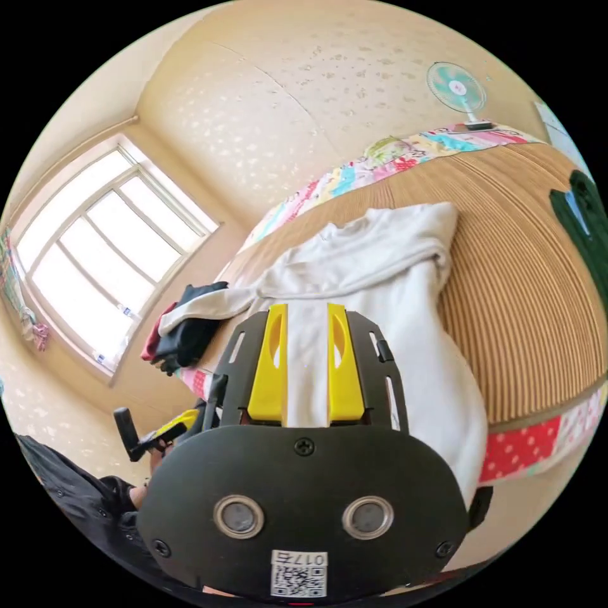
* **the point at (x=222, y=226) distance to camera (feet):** 7
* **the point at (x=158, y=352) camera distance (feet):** 2
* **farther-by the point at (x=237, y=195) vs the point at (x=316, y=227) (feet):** 4
